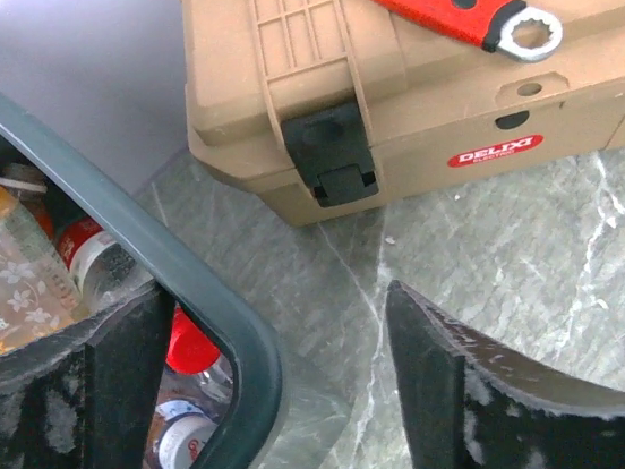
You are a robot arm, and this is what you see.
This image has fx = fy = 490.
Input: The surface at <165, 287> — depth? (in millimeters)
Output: ~132 mm
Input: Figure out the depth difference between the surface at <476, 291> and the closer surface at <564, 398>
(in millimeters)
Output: ~380 mm
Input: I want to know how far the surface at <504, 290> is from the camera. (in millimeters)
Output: ~438 mm
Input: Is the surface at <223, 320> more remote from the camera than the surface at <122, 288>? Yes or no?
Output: no
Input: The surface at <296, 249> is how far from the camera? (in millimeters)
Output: ~500 mm
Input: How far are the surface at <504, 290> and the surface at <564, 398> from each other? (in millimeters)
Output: ~400 mm
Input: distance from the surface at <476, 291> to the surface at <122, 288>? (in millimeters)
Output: ~302 mm
